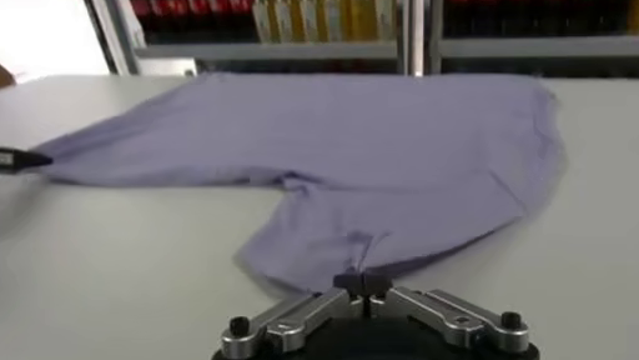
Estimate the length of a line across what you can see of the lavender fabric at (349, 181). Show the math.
Physical size ≈ 50.0 cm
Edges: (54, 180), (550, 183)
Size in the image = √((550 - 54)² + (183 - 180)²) = 496 px
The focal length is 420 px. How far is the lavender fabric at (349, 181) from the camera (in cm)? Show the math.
Depth = focal length × physical size / size in the image = 420 × 50.0 / 496 = 42.3 cm
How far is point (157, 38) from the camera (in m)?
1.32
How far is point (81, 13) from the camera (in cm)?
208.2
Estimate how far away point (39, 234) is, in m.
0.36
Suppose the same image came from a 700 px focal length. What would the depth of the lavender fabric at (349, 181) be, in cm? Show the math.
Depth = focal length × physical size / size in the image = 700 × 50.0 / 496 = 70.6 cm
